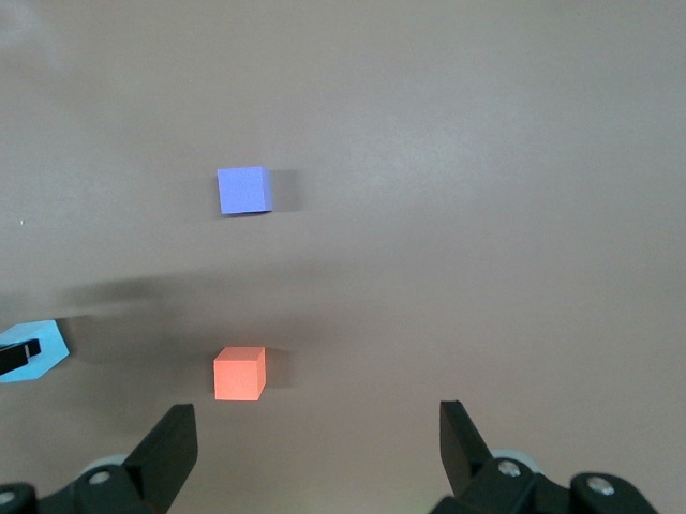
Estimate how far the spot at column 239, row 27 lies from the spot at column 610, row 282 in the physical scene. Straight line: 66.3 centimeters.
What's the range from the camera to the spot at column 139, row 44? I'd say 58.6 centimeters.
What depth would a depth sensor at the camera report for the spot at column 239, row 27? 58.1 centimeters.
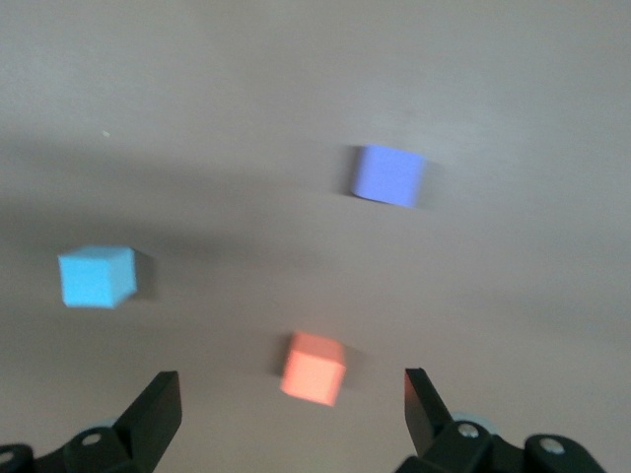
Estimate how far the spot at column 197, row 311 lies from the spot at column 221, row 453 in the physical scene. Straight line: 23.5 centimeters.
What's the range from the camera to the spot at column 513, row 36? I'd say 44.7 centimeters.
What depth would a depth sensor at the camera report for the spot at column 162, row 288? 52.2 centimeters.
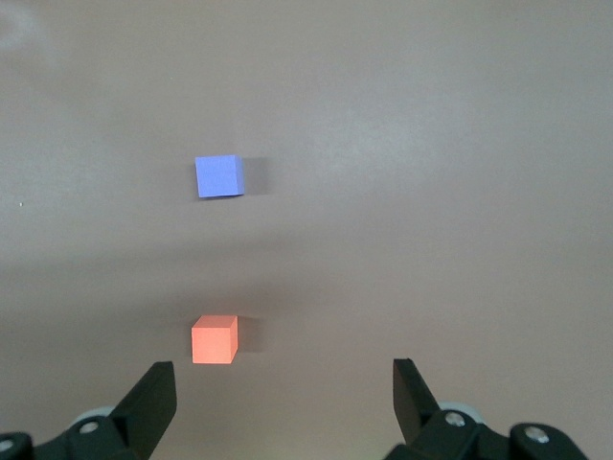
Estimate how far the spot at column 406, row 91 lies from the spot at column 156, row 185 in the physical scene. Straight line: 43.8 centimeters.
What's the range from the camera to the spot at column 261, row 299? I'd say 64.4 centimeters.
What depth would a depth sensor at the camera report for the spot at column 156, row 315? 65.0 centimeters.
